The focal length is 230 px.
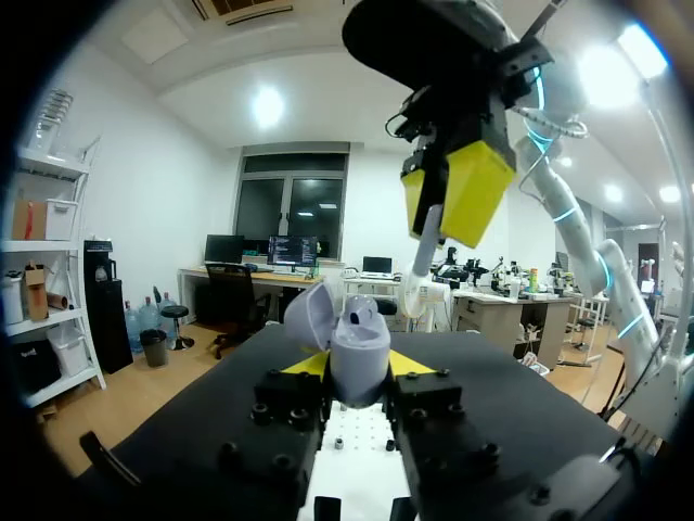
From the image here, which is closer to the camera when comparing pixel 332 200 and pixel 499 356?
pixel 499 356

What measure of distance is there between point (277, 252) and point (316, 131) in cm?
155.6

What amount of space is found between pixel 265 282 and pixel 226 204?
5.365ft

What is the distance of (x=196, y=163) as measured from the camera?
2.127 meters

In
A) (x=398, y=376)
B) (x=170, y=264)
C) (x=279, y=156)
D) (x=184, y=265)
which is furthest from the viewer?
(x=279, y=156)

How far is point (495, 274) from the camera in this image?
2261 millimetres

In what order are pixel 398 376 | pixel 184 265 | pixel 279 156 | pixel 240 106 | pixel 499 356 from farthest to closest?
pixel 279 156, pixel 184 265, pixel 240 106, pixel 499 356, pixel 398 376

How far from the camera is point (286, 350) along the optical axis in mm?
495

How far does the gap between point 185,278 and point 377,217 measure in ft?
8.230

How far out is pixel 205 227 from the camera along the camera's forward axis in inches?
99.53

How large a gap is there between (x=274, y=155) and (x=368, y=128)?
4.789 ft

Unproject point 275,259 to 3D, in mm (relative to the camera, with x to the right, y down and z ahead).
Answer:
(-896, -60, 2410)

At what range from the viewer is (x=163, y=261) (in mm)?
1785

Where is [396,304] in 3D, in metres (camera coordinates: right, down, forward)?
(0.359, 0.358, 2.057)

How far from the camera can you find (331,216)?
2.925 meters

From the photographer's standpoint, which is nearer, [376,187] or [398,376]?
[398,376]

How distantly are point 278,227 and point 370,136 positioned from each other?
1706 mm

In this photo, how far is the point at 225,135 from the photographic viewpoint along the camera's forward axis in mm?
2269

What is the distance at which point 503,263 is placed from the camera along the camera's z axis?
8.240 ft

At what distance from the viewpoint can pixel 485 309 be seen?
133.7 cm

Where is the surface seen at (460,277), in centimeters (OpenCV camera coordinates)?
(84.1, 9.7, 173.1)

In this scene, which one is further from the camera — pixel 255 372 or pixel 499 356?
pixel 499 356

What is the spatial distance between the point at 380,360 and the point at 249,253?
3.167 m
